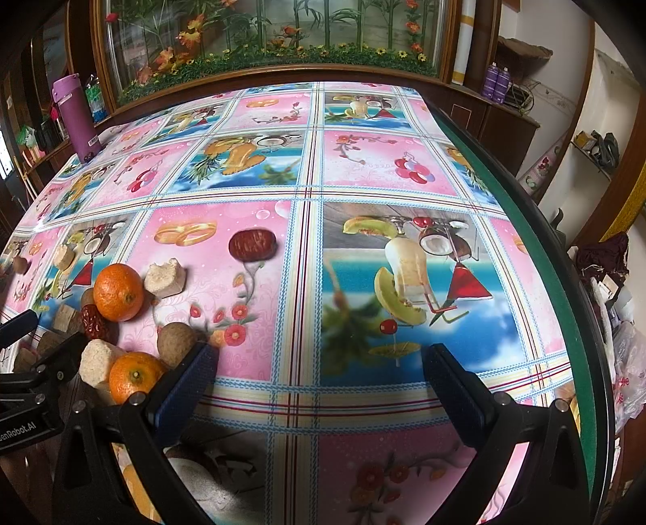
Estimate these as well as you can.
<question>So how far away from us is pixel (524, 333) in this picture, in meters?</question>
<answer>0.113 m.</answer>
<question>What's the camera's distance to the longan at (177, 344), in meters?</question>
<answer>0.094 m.</answer>
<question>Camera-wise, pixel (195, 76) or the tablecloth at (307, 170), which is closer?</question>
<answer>The tablecloth at (307, 170).</answer>
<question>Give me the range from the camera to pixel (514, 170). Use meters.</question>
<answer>1.000 m.</answer>
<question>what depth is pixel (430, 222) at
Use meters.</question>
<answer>0.166 m.</answer>
